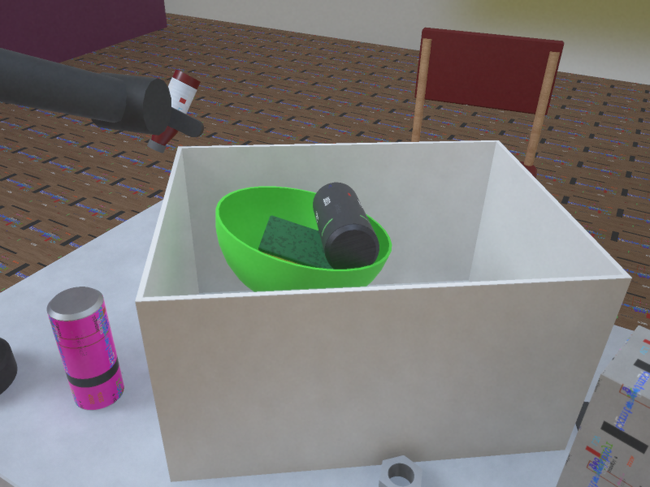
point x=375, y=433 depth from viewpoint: 53.7 centimetres
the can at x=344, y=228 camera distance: 52.8 centimetres
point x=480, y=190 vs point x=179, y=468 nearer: Point x=179, y=468
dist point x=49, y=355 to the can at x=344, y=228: 41.2 centimetres
